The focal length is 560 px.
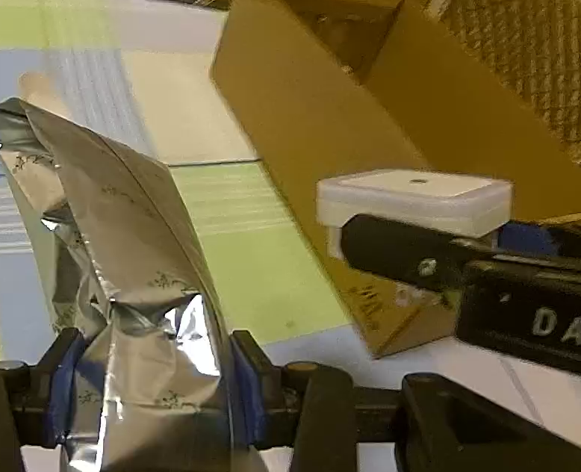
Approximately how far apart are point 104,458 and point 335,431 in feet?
0.145

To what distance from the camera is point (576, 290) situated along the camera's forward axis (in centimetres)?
11.1

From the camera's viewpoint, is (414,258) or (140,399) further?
(414,258)

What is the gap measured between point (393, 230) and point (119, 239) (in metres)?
0.097

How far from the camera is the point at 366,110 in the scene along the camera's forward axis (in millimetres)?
362

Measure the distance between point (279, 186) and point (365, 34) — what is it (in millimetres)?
244

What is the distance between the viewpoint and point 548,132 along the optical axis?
1.523 ft

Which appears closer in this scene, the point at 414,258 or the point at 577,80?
the point at 414,258

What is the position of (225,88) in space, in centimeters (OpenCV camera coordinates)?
(-6.0, -14.3, 52.7)

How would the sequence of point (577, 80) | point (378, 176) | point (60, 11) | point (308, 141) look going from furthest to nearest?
point (577, 80)
point (60, 11)
point (308, 141)
point (378, 176)

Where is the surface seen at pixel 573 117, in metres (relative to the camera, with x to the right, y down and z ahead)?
(0.481, -0.183, 0.831)

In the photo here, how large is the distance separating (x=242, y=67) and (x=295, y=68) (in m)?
0.086

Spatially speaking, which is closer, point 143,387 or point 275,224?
point 143,387

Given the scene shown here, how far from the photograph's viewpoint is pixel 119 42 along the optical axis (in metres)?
0.542

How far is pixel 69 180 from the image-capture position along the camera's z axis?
126mm

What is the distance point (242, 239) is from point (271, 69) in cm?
14.7

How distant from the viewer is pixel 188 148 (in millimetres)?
466

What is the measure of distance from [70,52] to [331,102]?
0.278 m

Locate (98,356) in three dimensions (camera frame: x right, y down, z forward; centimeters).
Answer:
(-3.8, 2.5, 10.7)

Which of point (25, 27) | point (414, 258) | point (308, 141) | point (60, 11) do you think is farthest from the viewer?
point (60, 11)

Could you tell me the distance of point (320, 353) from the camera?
373mm

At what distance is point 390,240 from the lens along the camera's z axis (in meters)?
0.185

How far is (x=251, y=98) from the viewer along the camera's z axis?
0.488 m
